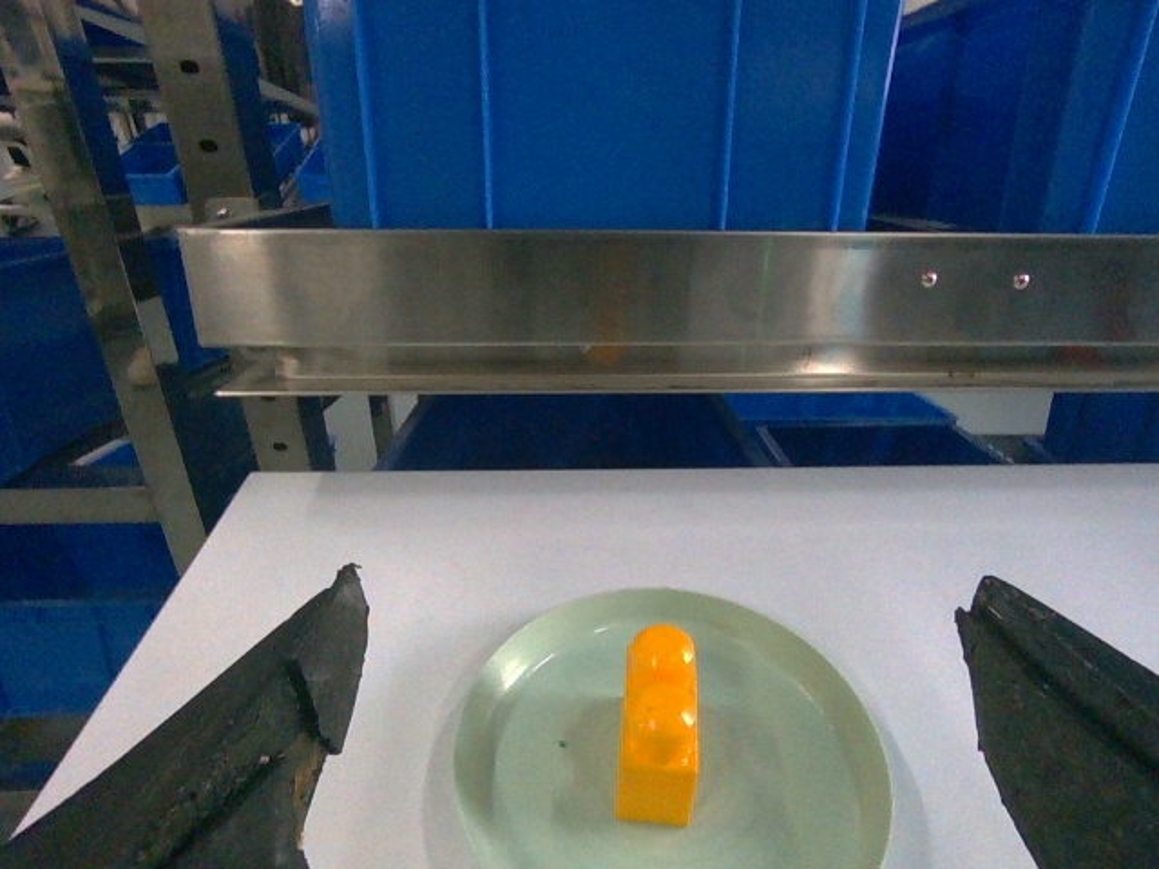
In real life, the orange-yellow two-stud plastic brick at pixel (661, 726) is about 7.8 cm long.
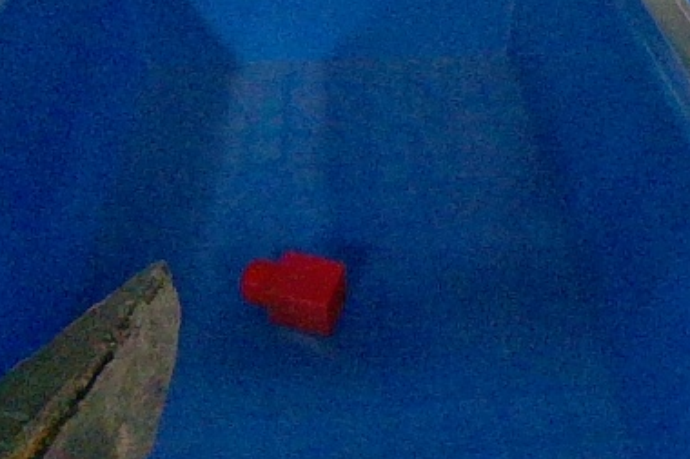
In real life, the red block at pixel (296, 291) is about 6.2 cm long.
